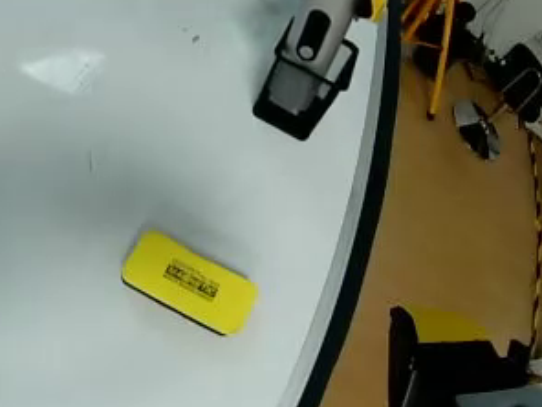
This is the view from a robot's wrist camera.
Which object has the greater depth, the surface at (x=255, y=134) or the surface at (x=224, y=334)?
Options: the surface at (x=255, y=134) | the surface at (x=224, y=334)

the surface at (x=255, y=134)

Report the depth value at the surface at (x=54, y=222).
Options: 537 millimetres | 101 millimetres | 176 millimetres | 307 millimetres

307 millimetres

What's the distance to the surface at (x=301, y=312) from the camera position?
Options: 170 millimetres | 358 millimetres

358 millimetres

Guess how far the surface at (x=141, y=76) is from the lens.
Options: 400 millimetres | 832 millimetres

400 millimetres

